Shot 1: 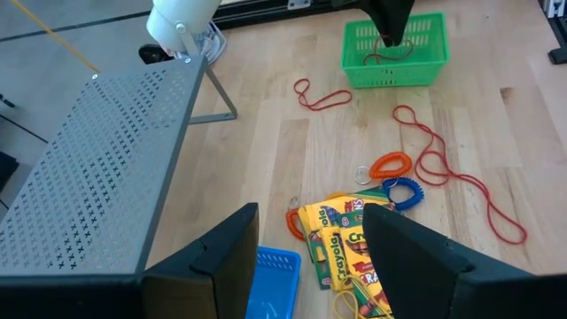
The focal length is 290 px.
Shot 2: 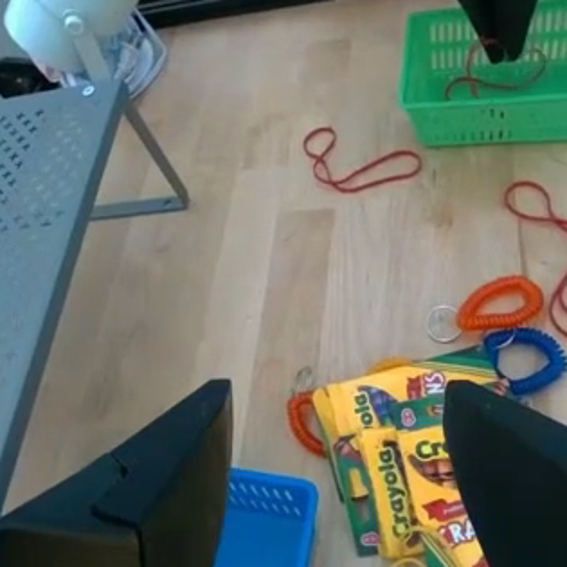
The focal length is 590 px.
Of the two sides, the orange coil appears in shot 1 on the right.
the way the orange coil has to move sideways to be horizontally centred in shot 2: left.
